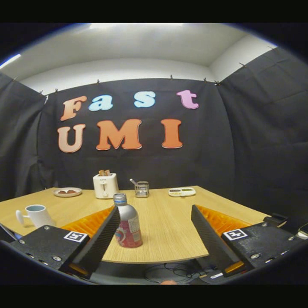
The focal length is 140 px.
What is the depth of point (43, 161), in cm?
93.4
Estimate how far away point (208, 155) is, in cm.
99.7
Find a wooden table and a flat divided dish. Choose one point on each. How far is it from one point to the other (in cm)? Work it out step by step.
Wooden table: pixel (168, 239), depth ≈ 32.1 cm
Flat divided dish: pixel (182, 192), depth ≈ 80.0 cm
Difference across the image ≈ 13.7 cm
Depth difference = 80.0 - 32.1 = 47.9 cm
Distance = sqrt(difference across the image^2 + depth difference^2) = sqrt(13.7^2 + 47.9^2) = 49.8 cm
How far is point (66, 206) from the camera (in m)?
0.554
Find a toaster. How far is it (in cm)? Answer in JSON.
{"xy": [105, 184], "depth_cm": 75.2}
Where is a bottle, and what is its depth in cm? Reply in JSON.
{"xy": [127, 222], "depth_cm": 25.5}
